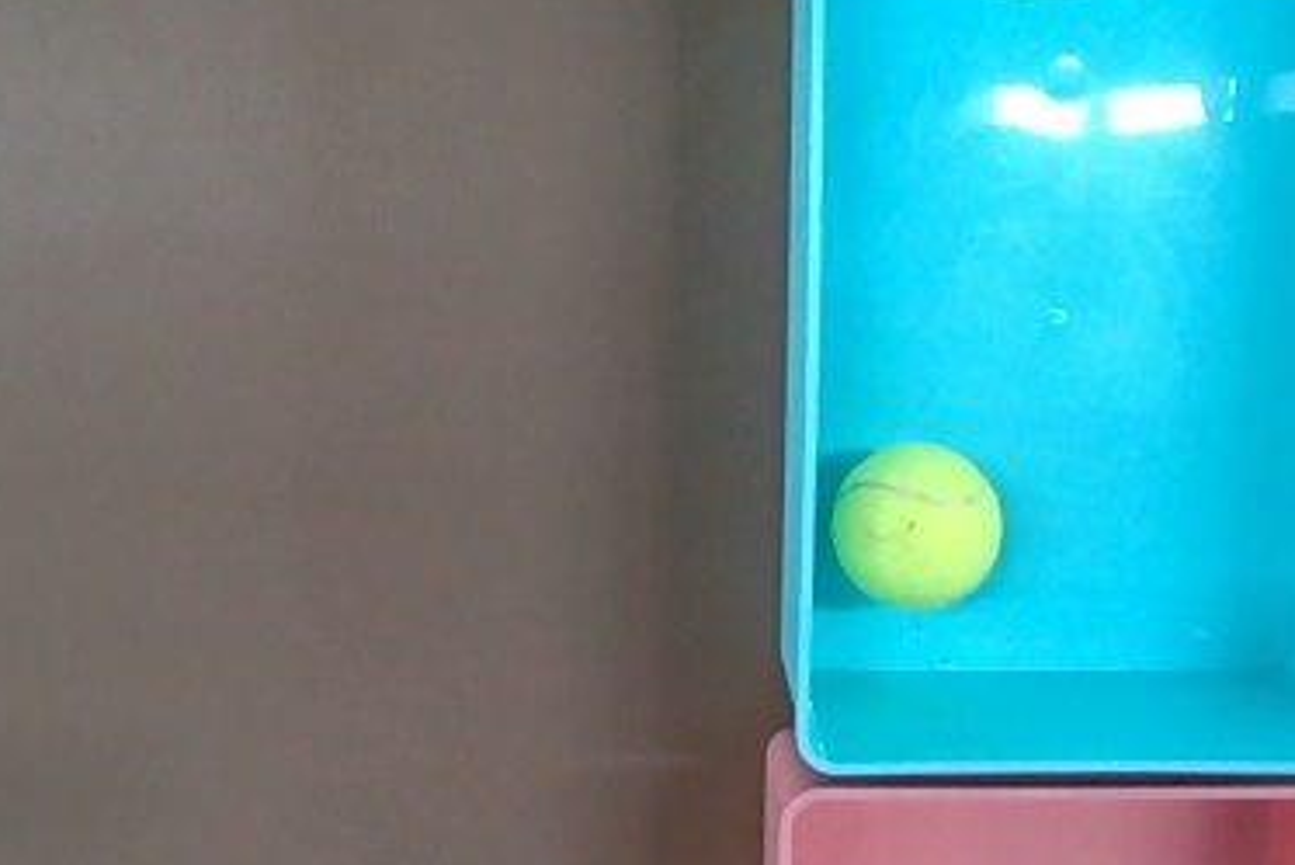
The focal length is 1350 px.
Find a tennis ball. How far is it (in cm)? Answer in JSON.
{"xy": [918, 526], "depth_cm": 51.2}
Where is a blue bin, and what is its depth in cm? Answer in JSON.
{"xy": [1154, 161], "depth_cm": 55.1}
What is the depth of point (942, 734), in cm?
50.8
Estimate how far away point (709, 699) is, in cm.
58.0
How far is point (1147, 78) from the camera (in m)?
0.547
